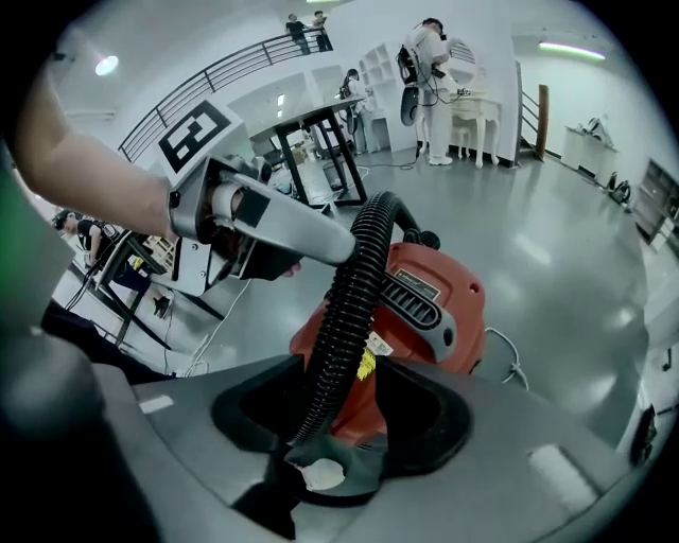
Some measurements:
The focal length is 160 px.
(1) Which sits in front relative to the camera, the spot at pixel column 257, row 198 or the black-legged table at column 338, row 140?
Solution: Of the two, the spot at pixel column 257, row 198 and the black-legged table at column 338, row 140, the one nearest the camera is the spot at pixel column 257, row 198.
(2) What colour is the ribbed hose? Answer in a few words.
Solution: Black
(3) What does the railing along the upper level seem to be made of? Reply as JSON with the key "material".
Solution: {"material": "metal"}
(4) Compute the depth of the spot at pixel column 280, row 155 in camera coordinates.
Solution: The picture puts the spot at pixel column 280, row 155 at a depth of 249.2 cm.
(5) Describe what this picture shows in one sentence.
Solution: A fisheye view from a gripper shows a red machine with a ribbed hose on the floor of a large bright room, with a hand-held device nearby and several people working in the background.
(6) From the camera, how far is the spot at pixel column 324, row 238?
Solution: The distance between the lens and the spot at pixel column 324, row 238 is 9.7 cm.
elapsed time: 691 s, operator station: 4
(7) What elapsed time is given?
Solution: The elapsed time given is 691 s.
